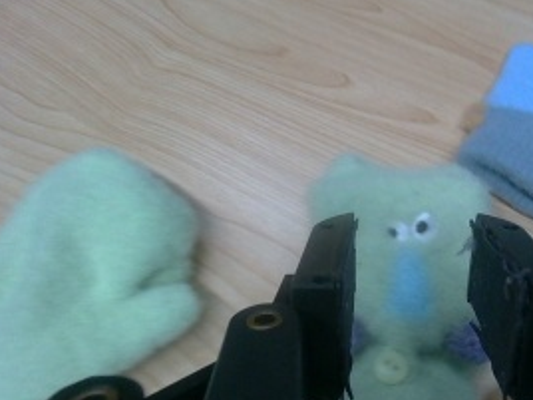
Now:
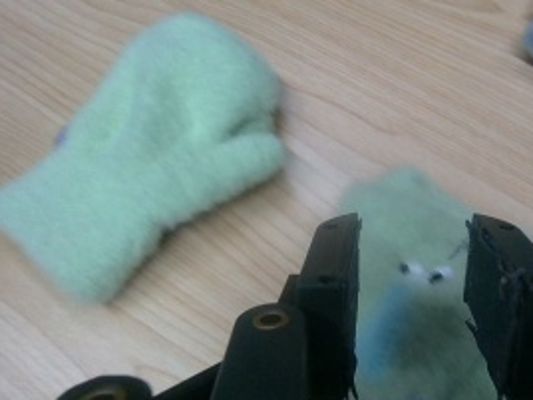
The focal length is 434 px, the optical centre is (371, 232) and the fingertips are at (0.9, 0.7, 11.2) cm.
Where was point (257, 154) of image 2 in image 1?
[166, 312]
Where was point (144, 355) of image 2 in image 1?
out of view
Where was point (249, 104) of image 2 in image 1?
[160, 254]
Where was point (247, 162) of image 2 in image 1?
[155, 322]
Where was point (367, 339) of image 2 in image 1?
out of view
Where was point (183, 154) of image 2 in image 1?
[83, 316]
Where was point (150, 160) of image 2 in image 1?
[40, 330]
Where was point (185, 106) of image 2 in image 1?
[89, 259]
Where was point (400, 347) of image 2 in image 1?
out of view
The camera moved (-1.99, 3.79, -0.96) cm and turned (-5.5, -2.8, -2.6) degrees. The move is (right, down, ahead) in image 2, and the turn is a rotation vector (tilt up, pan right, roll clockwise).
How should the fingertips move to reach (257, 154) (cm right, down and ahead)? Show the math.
In image 1: (166, 312)
Lens distortion: small
Corrected for the turn = (166, 312) rotated by (5.5, 2.8, 2.6) degrees = (191, 260)
Parallax in y = 260 - 154 = 106 px
Pixels from centre = 260 - 232 = 28 px
Depth = (focal length · move down - pixels from centre · move ahead) / parallax = (434 · 3.79 - 28 · (-0.96)) / 106 = (1644.86 - (-26.88)) / 106 = 1671.74 / 106 = 15.8 cm
Right of the camera = (x - centre x) · depth / focal length = (257 - 371) · 15.8 / 434 = -4.2 cm
Down from the camera = (y - centre y) · depth / focal length = (154 - 232) · 15.8 / 434 = -2.8 cm
Offset = (right, down, depth) - fingertips = (-4.2, -2.8, 15.8) - (0.9, 0.7, 11.2) = (-5.1, -3.5, 4.6) cm
Between the fingers? no
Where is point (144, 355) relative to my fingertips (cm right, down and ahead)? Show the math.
In image 1: out of view, so can't triangulate
Depth ≈ 14.5 cm
Right of the camera = (x - centre x) · depth / focal length = (144 - 371) · 14.5 / 434 = -7.6 cm
Down from the camera = (y - centre y) · depth / focal length = (355 - 232) · 14.5 / 434 = 4.1 cm
Offset = (right, down, depth) - fingertips = (-7.6, 4.1, 14.5) - (0.9, 0.7, 11.2) = (-8.5, 3.4, 3.3) cm
Between the fingers? no
